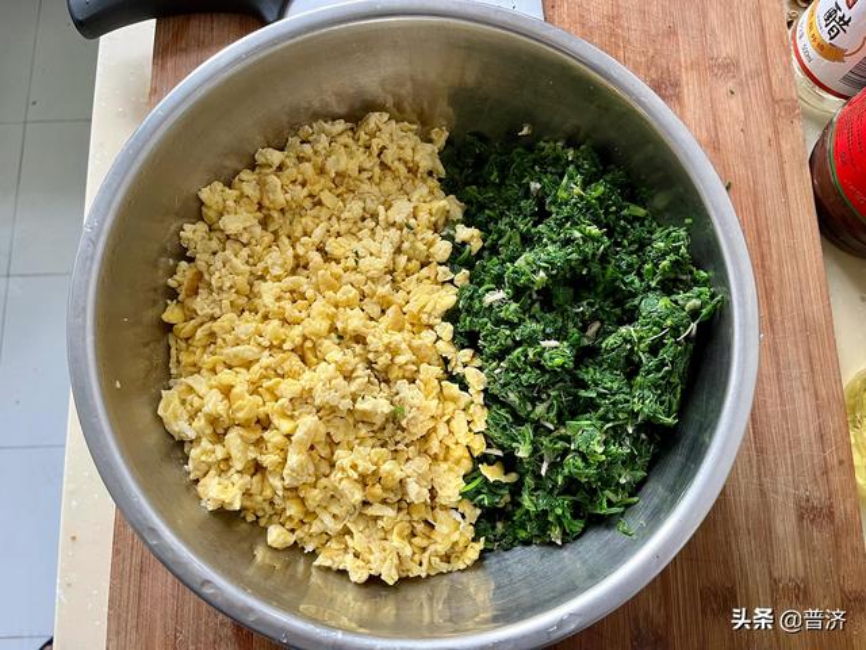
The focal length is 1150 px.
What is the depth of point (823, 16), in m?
0.466
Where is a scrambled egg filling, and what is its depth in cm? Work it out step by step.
Position in the image: (329, 352)
Endpoints: (309, 125), (357, 580)
Size in pixels = sqrt((357 - 309)**2 + (580 - 125)**2) = 458 px
Real size ~ 17.1 cm
Distance from the camera = focal length * real size / size in pixels = 1150 * 17.1 / 458 = 42.9 cm
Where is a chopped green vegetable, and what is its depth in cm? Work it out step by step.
Position in the image: (570, 332)
Endpoints: (562, 145), (574, 535)
Size in pixels = sqrt((574 - 562)**2 + (535 - 145)**2) = 390 px
Real size ~ 14.4 cm
Distance from the camera = focal length * real size / size in pixels = 1150 * 14.4 / 390 = 42.5 cm
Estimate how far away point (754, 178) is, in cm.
47.4
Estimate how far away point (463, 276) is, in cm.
44.4
